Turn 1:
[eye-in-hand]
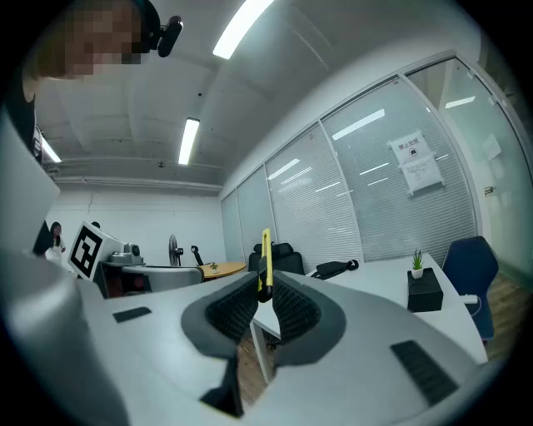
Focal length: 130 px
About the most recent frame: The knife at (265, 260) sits 0.13 metres from the camera.
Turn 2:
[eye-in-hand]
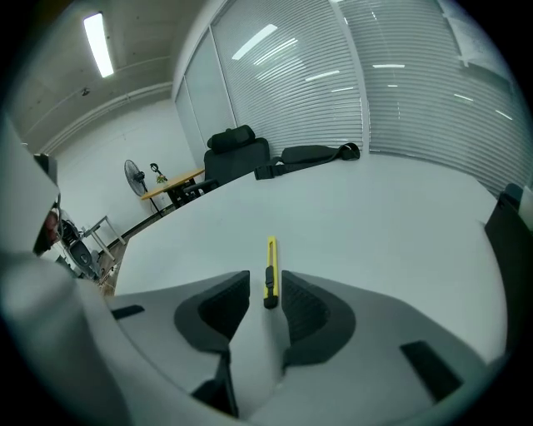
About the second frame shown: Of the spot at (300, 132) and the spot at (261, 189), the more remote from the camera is the spot at (300, 132).
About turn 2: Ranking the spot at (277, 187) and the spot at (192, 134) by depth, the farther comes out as the spot at (192, 134).
